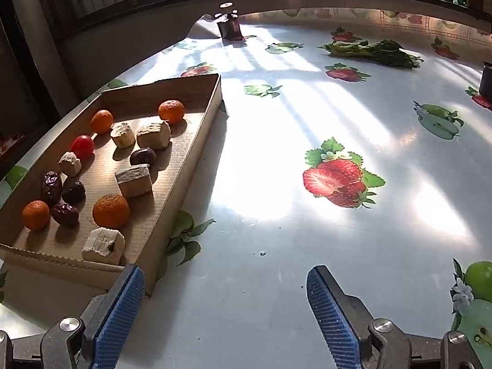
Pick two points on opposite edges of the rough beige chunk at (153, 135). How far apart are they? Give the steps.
Actual size ≈ 3.8 cm
Endpoints: (136, 139), (170, 133)
Size in the image = sqrt((170 - 136)^2 + (139 - 133)^2) = 35 px
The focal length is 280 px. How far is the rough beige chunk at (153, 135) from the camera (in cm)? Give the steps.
Depth = focal length * actual size / size in the image = 280 * 3.8 / 35 = 30.4 cm
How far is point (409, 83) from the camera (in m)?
0.343
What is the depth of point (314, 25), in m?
0.595
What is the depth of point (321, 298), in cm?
9.6
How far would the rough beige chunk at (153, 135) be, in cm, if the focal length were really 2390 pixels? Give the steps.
Depth = focal length * actual size / size in the image = 2390 * 3.8 / 35 = 259.5 cm
